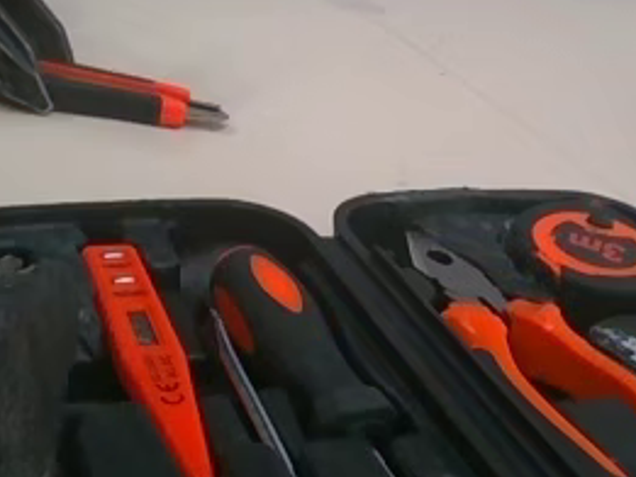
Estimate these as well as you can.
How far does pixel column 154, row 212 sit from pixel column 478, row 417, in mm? 133 mm
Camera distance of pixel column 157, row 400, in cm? 24.3 cm.
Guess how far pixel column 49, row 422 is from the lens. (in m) Around 0.090 m.
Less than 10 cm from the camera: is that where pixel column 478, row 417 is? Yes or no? no
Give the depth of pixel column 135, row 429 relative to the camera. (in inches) I'd estimate 9.1 in.
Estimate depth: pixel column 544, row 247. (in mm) That's 341 mm.
